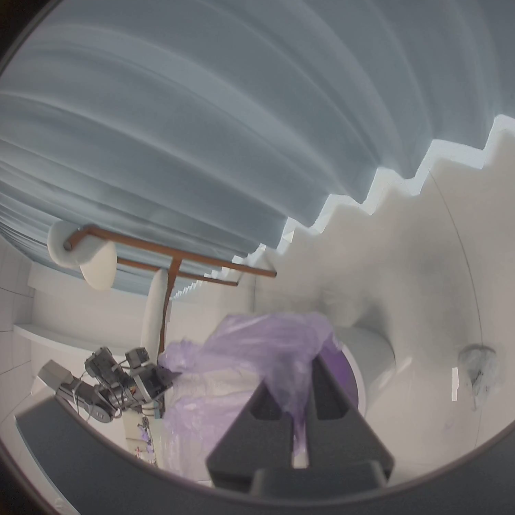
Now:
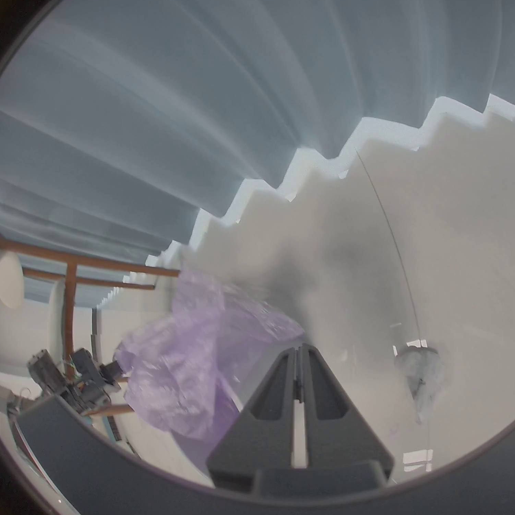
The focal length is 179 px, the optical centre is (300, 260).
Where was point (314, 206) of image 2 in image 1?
[394, 220]
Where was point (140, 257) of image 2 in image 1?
[227, 257]
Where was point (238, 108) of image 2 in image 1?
[333, 139]
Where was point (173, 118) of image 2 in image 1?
[272, 143]
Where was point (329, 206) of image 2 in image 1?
[407, 220]
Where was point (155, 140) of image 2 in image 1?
[259, 161]
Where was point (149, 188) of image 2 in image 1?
[245, 200]
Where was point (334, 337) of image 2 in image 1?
[407, 334]
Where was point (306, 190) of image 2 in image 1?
[386, 206]
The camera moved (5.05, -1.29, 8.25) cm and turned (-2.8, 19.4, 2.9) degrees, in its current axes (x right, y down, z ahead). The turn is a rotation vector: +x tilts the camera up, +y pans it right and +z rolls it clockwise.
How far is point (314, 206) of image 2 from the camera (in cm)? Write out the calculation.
Match in image 1: (394, 220)
Lens distortion: too large to triangulate
Depth ≈ 38.4 cm
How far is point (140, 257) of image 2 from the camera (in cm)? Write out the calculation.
Match in image 1: (227, 257)
Lens distortion: too large to triangulate
Depth ≈ 63.2 cm
